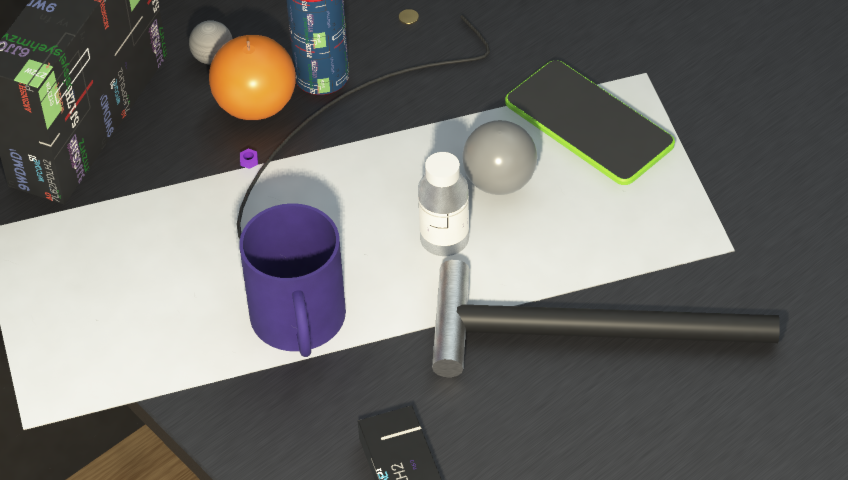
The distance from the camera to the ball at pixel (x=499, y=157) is 203cm.
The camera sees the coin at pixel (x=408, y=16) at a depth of 223cm.
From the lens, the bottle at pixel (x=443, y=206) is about 198cm away.
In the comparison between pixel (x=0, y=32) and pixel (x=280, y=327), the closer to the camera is pixel (x=280, y=327).
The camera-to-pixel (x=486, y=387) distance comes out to 195cm.
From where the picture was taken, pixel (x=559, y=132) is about 212cm away.
